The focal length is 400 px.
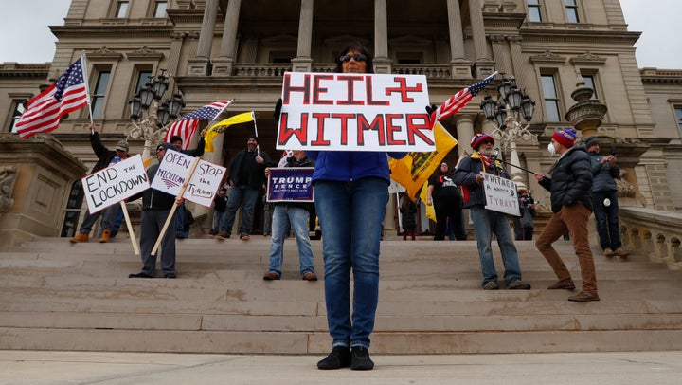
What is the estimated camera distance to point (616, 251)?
595 centimetres

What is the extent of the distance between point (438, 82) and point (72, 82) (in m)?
12.6

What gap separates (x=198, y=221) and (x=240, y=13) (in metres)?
13.0

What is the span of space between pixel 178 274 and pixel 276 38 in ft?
60.6

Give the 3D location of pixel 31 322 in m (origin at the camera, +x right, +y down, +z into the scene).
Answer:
(-2.95, 1.24, 3.79)

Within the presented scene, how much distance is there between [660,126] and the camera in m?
27.0

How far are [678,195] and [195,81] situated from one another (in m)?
27.5

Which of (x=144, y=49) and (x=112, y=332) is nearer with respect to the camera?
(x=112, y=332)

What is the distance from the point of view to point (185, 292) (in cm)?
441

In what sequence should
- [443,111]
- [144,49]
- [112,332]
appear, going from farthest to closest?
[144,49]
[443,111]
[112,332]

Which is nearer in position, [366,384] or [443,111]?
[366,384]

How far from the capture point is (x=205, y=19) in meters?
18.0

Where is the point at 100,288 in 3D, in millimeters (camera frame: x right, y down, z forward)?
(-2803, 1122, 4637)

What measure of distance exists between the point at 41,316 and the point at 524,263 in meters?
6.01

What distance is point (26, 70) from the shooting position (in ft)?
92.6

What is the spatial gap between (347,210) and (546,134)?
69.8 ft

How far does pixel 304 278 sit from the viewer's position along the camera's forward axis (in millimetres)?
4773

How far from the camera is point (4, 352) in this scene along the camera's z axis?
3.13 metres

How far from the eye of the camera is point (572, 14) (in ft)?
80.2

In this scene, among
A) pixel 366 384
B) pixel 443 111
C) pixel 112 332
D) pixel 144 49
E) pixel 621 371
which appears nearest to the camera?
pixel 366 384

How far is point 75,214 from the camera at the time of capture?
1642cm

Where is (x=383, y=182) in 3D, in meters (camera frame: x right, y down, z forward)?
(0.27, -0.06, 2.59)

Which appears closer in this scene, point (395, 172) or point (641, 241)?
point (641, 241)
